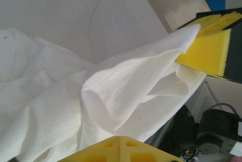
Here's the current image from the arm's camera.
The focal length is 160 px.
In the gripper's forward direction, the gap from the tips to the t-shirt at (108, 96) measures 58 mm.
